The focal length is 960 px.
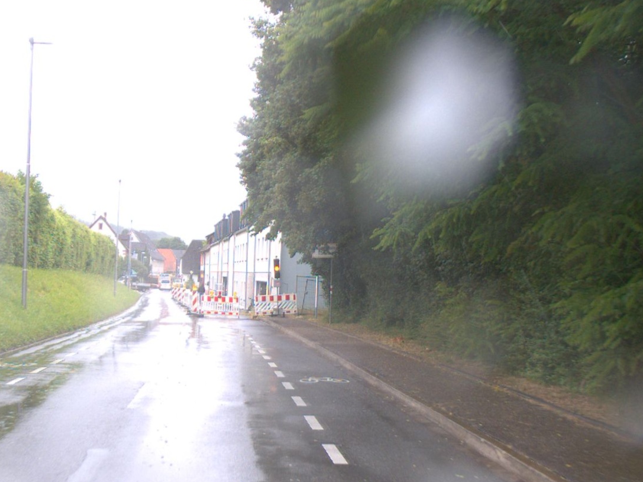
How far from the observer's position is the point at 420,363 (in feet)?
58.4

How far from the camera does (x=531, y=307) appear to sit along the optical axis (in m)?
14.1

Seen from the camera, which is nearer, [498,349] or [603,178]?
[603,178]

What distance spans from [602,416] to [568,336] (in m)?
2.57

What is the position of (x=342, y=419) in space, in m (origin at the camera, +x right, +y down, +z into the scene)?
(0.25, 1.99, 11.17)

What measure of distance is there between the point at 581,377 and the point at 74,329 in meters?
21.1

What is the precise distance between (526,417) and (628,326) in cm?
165

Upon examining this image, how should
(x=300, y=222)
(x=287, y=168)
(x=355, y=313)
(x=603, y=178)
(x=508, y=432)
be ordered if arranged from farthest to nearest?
(x=355, y=313), (x=300, y=222), (x=287, y=168), (x=603, y=178), (x=508, y=432)

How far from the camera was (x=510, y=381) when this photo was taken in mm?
14036

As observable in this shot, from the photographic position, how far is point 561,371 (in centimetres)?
1308

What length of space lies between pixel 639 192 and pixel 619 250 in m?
1.35

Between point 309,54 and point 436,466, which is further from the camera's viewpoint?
point 309,54

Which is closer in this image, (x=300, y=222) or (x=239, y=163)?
(x=300, y=222)

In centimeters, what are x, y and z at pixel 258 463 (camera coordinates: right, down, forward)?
(-54, 181, 806)

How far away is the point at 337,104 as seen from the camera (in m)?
15.9

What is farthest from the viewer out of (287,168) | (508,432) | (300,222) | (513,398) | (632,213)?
(300,222)

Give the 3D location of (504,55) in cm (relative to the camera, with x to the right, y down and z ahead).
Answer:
(184, -178, 988)

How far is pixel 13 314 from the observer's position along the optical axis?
81.1 ft

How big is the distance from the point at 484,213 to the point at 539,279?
46.6 inches

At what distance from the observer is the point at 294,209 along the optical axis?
28810mm

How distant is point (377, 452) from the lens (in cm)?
882

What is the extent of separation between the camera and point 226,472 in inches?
303

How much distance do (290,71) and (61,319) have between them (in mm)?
21095
